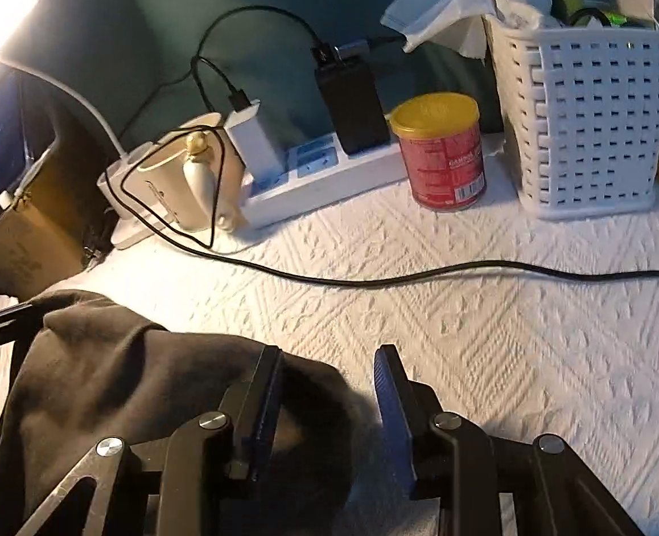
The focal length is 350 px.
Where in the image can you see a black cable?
(443, 271)

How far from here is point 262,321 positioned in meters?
0.209

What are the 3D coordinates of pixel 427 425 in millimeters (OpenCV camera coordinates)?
(25, 40, 80)

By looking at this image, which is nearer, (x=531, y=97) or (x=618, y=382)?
(x=618, y=382)

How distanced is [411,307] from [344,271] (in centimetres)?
5.2

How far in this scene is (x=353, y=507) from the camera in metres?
0.119

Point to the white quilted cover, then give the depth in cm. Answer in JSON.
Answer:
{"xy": [532, 346], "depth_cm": 13.6}

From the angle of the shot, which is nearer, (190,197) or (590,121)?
(590,121)

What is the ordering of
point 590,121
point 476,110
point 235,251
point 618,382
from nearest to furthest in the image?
point 618,382, point 590,121, point 476,110, point 235,251

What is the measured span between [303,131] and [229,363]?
0.219 m

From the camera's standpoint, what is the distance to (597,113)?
12.1 cm

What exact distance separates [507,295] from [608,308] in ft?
0.178

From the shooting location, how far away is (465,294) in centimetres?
17.0

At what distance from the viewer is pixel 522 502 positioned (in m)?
0.061

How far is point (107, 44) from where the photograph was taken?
23.7cm

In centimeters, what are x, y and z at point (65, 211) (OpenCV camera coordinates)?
(-32.4, -6.9, 33.9)

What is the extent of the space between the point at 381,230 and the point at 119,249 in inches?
11.81

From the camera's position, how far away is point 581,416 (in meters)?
0.105

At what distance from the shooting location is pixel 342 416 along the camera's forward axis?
13.8 centimetres
